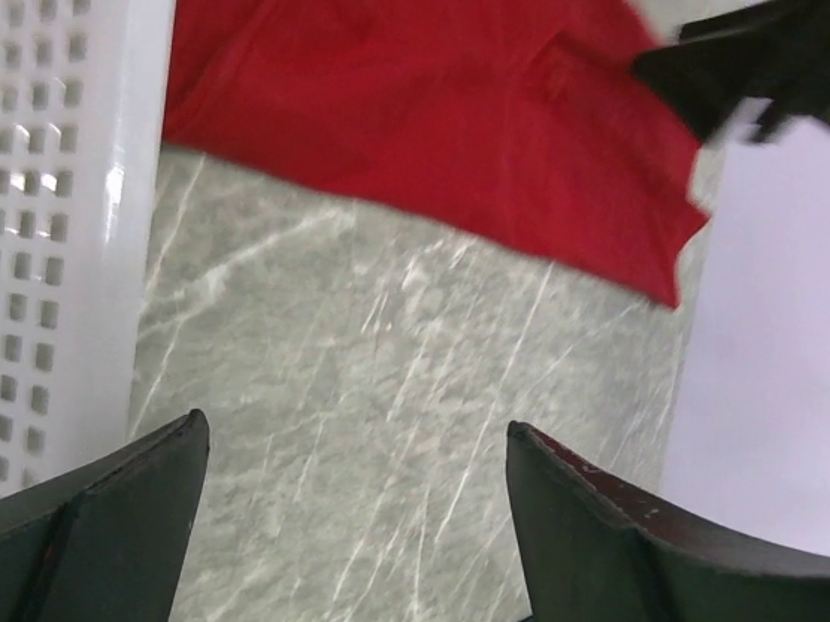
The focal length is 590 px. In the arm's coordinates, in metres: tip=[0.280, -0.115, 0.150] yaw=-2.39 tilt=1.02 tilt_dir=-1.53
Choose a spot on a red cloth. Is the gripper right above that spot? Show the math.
Red cloth: at (494, 118)
Going straight down, the gripper lands at: (124, 362)
Gap right in the image ~ 0.237 m
Gap up in the image ~ 0.134 m
Image right, in the arm's axes = (cos(yaw), sin(yaw)) = (cos(-2.39), sin(-2.39)) = (-0.731, -0.683)
Image up, in the arm's axes = (-sin(yaw), cos(yaw)) = (0.683, -0.731)
Move = gap right * image right + gap up * image up = 0.237 * (-0.731, -0.683) + 0.134 * (0.683, -0.731) = (-0.082, -0.260) m
Goal = tip + move = (0.280, -0.115) + (-0.082, -0.260) = (0.198, -0.375) m
Distance to move = sqrt((-0.082)**2 + (-0.260)**2) = 0.273 m
Lined up (within 0.02 m)? 0.273 >= 0.02, so no
